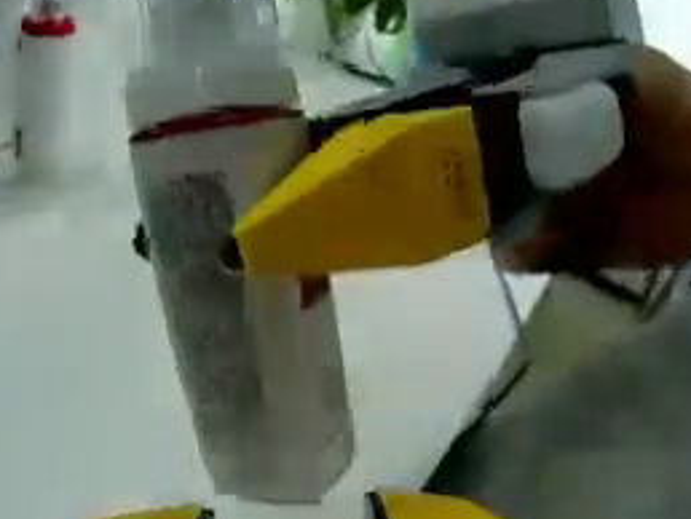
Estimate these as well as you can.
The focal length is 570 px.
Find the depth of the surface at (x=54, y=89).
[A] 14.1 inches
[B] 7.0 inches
[A]
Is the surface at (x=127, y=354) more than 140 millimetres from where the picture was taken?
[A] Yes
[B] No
[A]
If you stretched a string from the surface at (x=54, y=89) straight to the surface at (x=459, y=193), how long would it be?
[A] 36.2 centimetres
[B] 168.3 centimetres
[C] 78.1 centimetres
[A]
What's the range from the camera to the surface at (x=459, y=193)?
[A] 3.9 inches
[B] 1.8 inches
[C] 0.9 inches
[A]
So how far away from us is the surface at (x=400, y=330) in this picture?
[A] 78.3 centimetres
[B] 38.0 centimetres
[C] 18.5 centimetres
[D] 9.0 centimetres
[B]
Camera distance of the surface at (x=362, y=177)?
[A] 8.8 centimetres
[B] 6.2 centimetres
[A]
